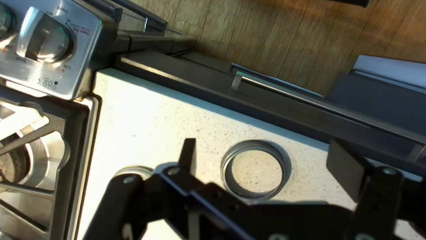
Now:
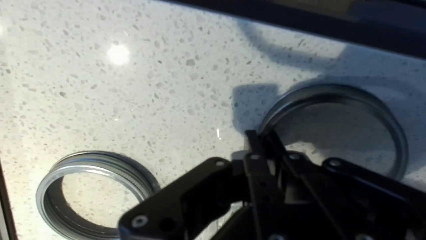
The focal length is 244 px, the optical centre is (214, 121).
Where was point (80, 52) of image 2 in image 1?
[148, 118]
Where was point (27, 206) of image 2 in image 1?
[95, 191]
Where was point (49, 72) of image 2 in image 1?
[131, 125]
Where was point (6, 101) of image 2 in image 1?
[106, 135]
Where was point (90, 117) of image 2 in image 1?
[144, 148]
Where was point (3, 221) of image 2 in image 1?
[80, 198]
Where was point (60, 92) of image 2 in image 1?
[133, 135]
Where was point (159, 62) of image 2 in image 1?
[183, 128]
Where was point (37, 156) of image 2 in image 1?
[111, 164]
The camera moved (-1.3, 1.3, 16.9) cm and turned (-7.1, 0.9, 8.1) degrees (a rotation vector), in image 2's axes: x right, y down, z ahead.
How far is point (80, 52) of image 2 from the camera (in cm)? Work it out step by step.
Match in image 1: (148, 118)
Lens distortion: small
Corrected for the turn = (148, 118) rotated by (7.1, -0.9, -8.1) degrees = (141, 97)
Shift in x = 141 - 80 = 61 px
Pixels from centre = 141 - 214 = -73 px
Depth = (focal length × move right - pixels from centre × move ahead) / shift = (244 × (-1.3) - (-73) × 16.9) / 61 = (-317.2 - (-1233.7)) / 61 = 916.5 / 61 = 15.0 cm
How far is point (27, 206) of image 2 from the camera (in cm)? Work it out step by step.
Match in image 1: (95, 191)
Lens distortion: small
Corrected for the turn = (95, 191) rotated by (7.1, -0.9, -8.1) degrees = (103, 175)
Shift in x = 103 - 27 = 76 px
Pixels from centre = 103 - 214 = -111 px
Depth = (focal length × move right - pixels from centre × move ahead) / shift = (244 × (-1.3) - (-111) × 16.9) / 76 = (-317.2 - (-1875.9)) / 76 = 1558.7 / 76 = 20.5 cm
